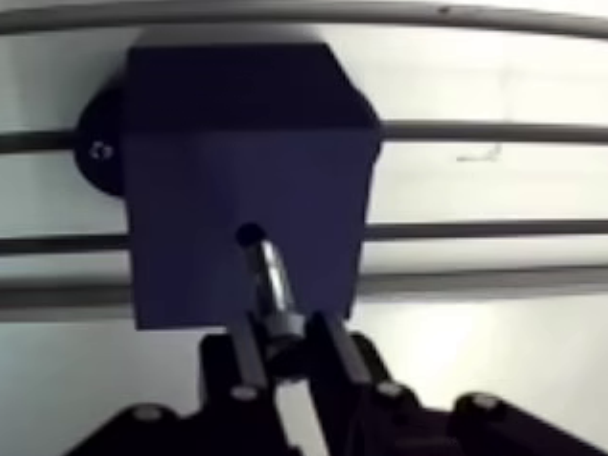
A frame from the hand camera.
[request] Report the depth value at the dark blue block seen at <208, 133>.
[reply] about 20.6 cm
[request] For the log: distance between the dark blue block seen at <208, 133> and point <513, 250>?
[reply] about 19.3 cm
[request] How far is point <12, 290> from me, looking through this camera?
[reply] about 30.8 cm
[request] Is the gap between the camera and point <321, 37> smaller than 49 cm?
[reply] yes
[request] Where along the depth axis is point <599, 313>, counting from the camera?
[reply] about 36.8 cm
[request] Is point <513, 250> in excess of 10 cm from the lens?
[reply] yes
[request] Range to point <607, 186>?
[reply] about 33.3 cm
